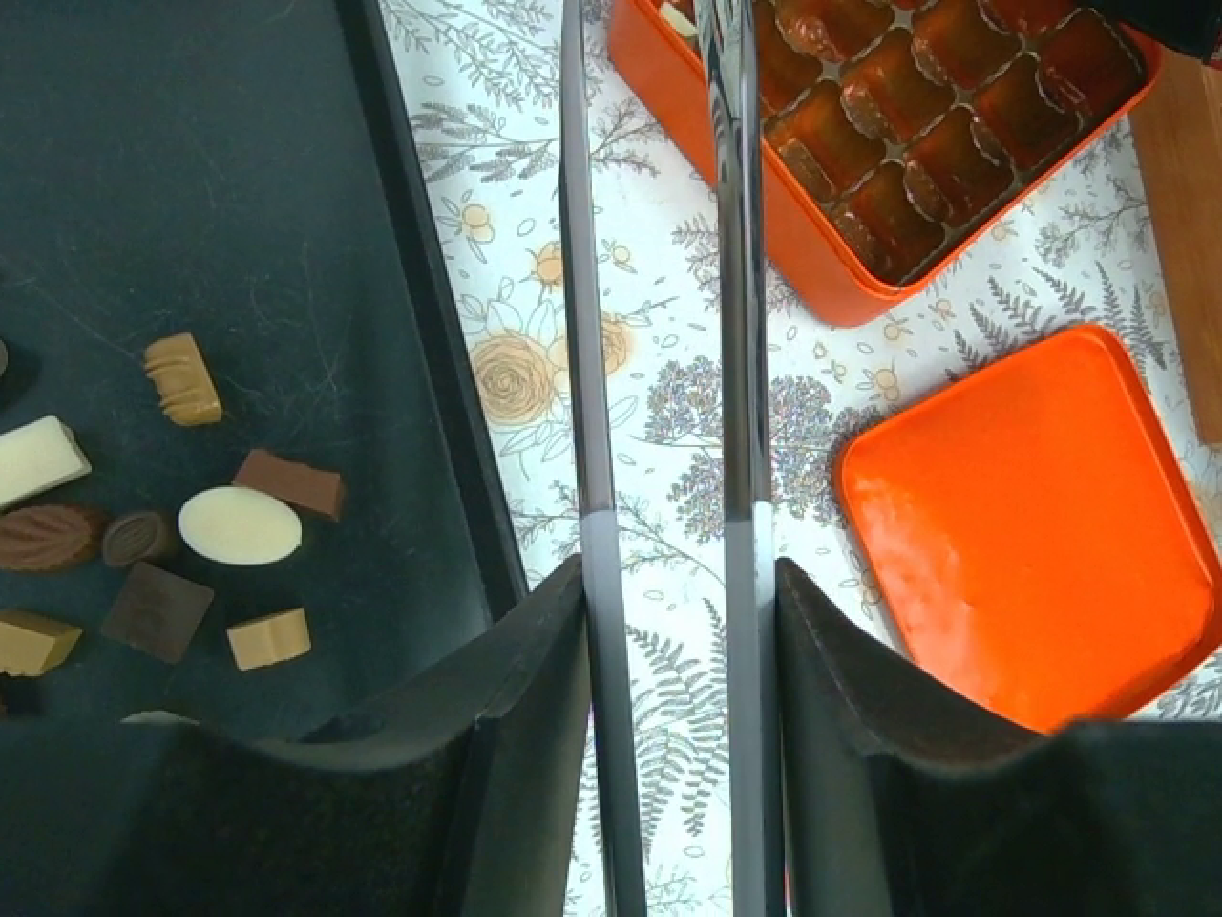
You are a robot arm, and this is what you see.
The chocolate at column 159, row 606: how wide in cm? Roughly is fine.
3cm
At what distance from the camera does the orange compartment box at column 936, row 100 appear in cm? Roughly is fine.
36cm
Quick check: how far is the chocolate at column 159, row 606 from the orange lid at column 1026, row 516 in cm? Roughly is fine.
37cm
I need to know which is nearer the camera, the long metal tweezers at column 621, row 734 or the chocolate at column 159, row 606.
the long metal tweezers
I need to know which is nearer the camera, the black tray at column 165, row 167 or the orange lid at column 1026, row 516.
the black tray
